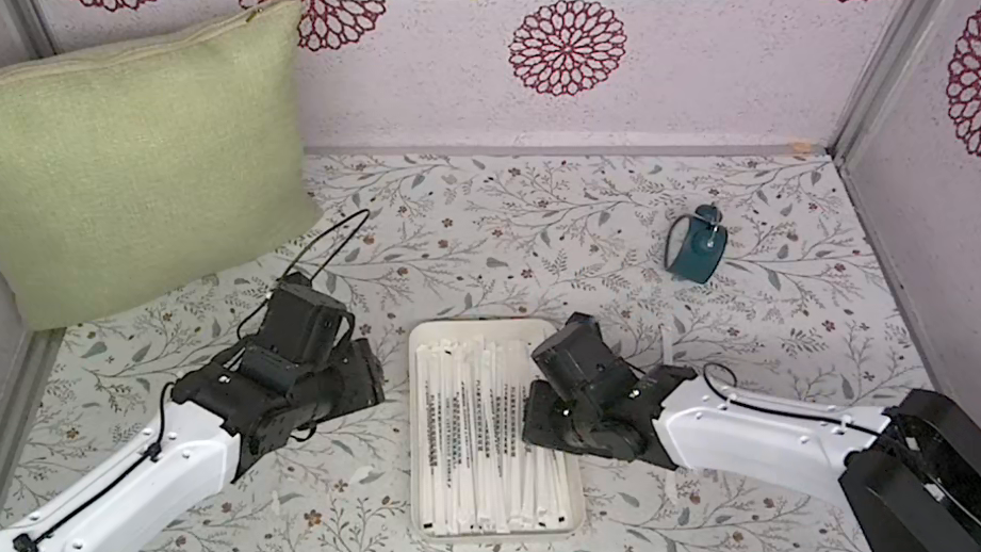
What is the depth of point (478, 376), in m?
0.974
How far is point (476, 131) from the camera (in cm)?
126.8
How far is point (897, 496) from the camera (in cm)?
45.8
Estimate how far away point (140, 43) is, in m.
0.838
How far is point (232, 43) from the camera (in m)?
0.846
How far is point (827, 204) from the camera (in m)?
1.174
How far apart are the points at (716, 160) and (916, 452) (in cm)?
77.3
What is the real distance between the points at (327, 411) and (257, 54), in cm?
38.3
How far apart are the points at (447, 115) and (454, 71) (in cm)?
8.2
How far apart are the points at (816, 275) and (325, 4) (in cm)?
77.2
